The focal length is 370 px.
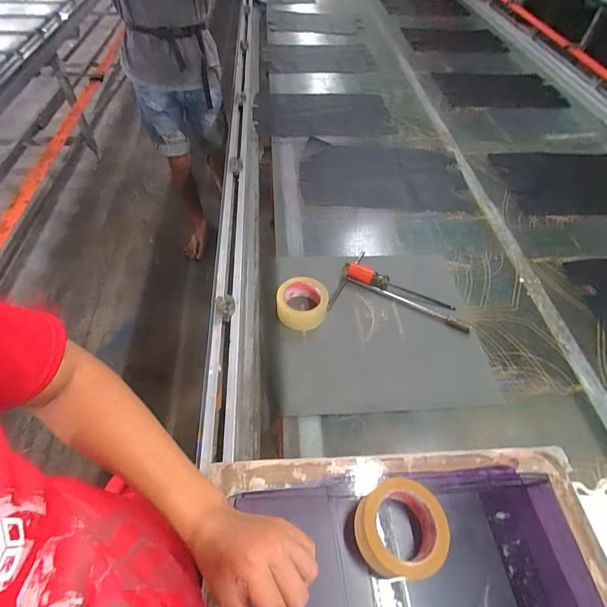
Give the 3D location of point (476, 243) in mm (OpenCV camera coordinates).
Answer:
(423, -146, 902)

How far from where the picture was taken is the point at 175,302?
1812 mm

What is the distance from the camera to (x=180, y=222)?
1.853m

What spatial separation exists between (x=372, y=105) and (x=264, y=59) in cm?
52.7

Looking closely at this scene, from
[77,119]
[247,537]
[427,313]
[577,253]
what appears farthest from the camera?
[77,119]

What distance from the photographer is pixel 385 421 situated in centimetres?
64.4

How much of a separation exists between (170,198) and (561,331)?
176.6 centimetres

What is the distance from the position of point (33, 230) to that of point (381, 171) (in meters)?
1.716

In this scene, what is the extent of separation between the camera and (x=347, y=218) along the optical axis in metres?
0.966

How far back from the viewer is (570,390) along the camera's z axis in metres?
0.674

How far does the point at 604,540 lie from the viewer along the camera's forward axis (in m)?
0.533

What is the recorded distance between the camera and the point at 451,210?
986 mm

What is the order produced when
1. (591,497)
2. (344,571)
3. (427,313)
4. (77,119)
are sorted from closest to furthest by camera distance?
(344,571), (591,497), (427,313), (77,119)

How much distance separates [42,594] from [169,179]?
2.024 meters

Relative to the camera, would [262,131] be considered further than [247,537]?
Yes

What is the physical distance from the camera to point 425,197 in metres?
1.001

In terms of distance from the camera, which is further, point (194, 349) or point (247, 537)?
point (194, 349)

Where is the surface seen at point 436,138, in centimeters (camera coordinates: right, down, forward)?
(42.9, -53.1, 118.9)

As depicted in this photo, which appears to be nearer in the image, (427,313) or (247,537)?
(247,537)

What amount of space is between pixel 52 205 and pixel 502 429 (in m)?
2.183

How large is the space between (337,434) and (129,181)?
1.916m

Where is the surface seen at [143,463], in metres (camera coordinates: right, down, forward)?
(-0.161, 0.161, 0.371)

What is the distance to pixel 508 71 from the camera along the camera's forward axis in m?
1.422
